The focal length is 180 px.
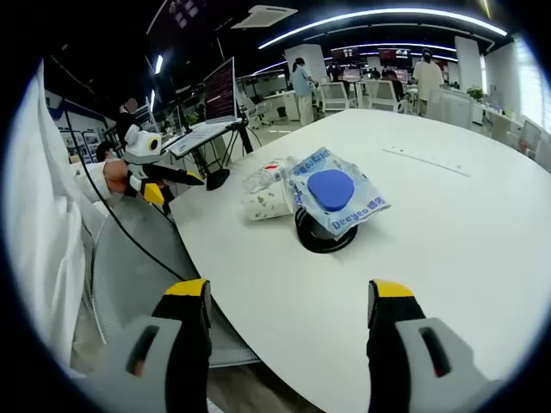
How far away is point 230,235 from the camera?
1.128ft

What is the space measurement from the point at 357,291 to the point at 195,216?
40.9cm

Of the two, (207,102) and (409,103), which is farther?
(409,103)

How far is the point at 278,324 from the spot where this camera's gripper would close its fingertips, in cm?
11.8

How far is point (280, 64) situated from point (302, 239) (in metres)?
6.190

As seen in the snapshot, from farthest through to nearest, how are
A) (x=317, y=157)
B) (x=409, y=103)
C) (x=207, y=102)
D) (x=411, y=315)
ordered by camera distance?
(x=409, y=103)
(x=207, y=102)
(x=317, y=157)
(x=411, y=315)

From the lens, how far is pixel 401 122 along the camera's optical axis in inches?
26.73

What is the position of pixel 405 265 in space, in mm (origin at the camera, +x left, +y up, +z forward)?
(-170, -91, 204)

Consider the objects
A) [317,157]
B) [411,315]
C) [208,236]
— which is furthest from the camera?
[317,157]

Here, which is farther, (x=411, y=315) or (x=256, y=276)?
(x=256, y=276)

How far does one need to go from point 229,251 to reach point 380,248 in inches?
10.09

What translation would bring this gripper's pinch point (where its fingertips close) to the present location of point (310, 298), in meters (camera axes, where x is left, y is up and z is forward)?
(-0.022, -0.071, 0.082)

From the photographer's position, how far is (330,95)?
262.4cm

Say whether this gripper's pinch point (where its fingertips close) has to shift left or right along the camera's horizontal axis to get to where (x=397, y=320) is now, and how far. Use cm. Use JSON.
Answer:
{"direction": "right", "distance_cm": 3.9}

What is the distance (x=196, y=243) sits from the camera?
34.5cm

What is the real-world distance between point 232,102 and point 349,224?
22.01 inches

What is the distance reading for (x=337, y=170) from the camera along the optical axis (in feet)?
1.121

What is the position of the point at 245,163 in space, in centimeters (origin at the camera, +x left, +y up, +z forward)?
(13.8, 13.2, 62.3)

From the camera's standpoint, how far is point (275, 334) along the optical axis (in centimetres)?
17.8

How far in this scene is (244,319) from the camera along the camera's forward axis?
0.200 meters

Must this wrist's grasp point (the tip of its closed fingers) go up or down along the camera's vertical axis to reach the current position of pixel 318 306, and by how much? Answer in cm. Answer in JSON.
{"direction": "down", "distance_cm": 7.8}

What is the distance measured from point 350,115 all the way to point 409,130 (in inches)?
15.22

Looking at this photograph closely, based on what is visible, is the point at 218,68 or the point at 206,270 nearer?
the point at 206,270

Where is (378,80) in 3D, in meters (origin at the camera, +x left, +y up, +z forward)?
(-1.308, 1.688, 1.863)

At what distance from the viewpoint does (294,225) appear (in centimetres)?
32.6

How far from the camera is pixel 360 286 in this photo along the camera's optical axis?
0.204 m

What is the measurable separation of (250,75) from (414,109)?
4.687 m
